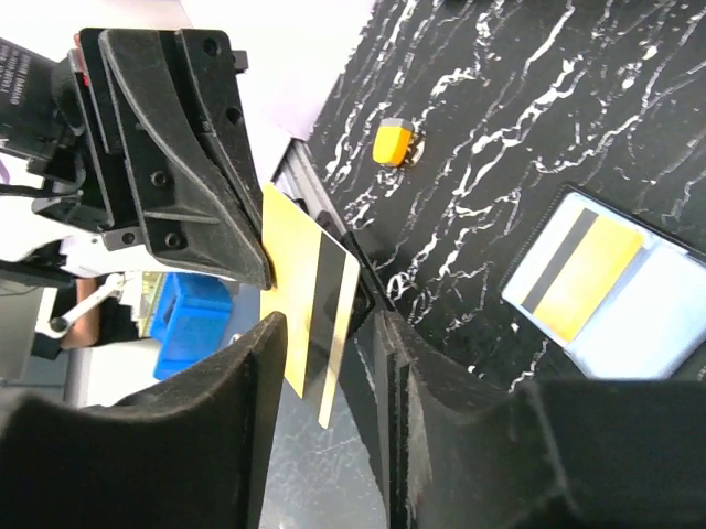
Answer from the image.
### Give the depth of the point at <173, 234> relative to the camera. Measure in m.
The depth is 0.20 m.

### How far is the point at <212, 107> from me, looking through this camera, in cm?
Close to 19 cm.

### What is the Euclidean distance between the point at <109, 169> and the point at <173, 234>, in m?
Estimated: 0.04 m.

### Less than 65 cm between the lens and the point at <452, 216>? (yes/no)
Yes

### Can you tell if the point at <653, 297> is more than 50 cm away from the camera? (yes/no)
No

